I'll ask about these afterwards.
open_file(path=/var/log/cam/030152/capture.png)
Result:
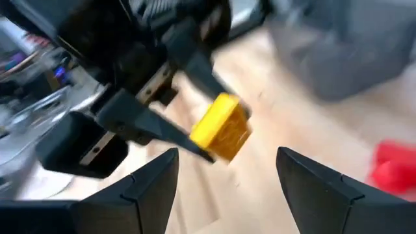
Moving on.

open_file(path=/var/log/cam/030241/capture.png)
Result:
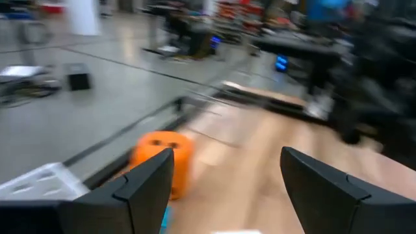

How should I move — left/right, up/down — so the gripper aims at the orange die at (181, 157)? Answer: Left: 5.2 centimetres / down: 10.4 centimetres
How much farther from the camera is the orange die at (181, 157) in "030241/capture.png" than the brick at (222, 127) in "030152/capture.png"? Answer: 19.8 centimetres
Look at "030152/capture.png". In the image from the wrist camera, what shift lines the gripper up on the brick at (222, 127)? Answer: Left: 0.4 centimetres / up: 1.3 centimetres
